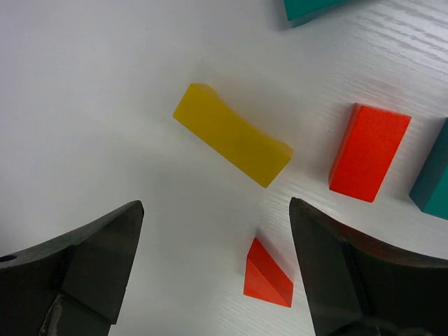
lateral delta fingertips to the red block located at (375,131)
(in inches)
right by 3.2
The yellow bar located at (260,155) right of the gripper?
Yep
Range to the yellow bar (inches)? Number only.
6.5
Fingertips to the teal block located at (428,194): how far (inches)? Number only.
4.5
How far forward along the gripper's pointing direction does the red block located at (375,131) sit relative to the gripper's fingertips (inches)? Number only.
1.0
